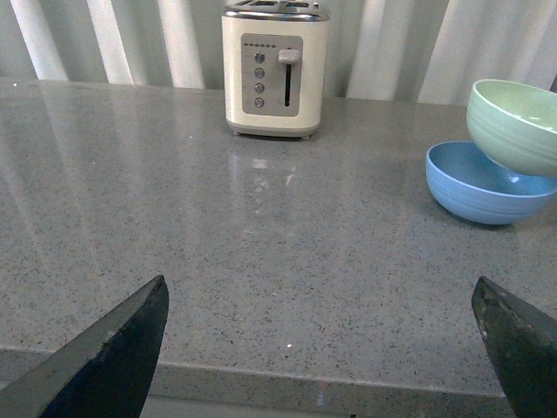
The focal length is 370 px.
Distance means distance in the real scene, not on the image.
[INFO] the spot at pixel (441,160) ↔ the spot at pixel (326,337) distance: 288 millimeters
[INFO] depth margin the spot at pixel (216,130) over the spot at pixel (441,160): 173 millimeters
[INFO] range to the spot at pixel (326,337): 265 millimeters
